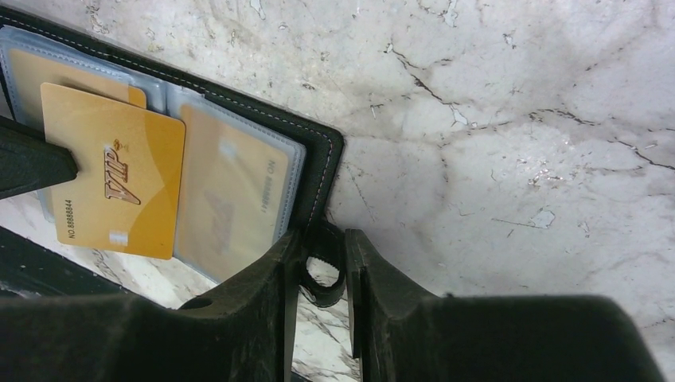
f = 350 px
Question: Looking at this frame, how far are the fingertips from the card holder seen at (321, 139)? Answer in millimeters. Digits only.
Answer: 43

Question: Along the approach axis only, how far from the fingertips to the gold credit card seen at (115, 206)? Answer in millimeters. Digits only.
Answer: 19

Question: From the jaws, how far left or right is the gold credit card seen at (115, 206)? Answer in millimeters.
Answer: 100 left

